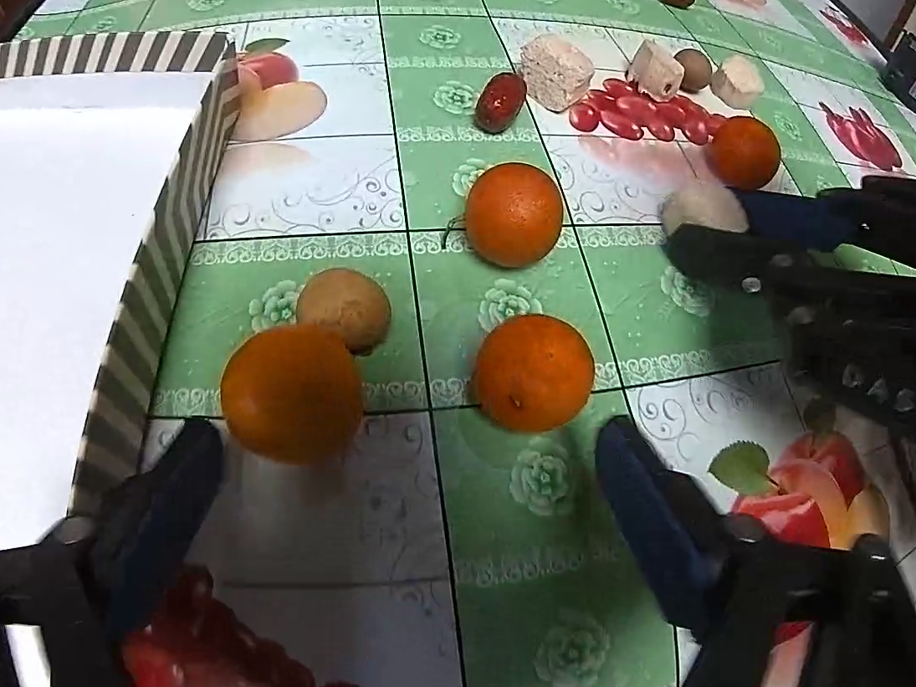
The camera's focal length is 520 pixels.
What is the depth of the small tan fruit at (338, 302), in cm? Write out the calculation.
Actual size ≈ 2.5 cm
Edges: (305, 284), (388, 330)
Size in pixels = √((388 − 305)² + (330 − 284)²) = 95 px
Depth = focal length × actual size ÷ size in pixels = 520 × 2.5 ÷ 95 = 13.7 cm
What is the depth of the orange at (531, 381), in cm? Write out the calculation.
Actual size ≈ 3.0 cm
Edges: (519, 431), (548, 316)
Size in pixels = √((548 − 519)² + (431 − 316)²) = 119 px
Depth = focal length × actual size ÷ size in pixels = 520 × 3.0 ÷ 119 = 13.1 cm
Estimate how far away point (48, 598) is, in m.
0.049
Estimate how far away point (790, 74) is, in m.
0.264
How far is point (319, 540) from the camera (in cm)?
11.6
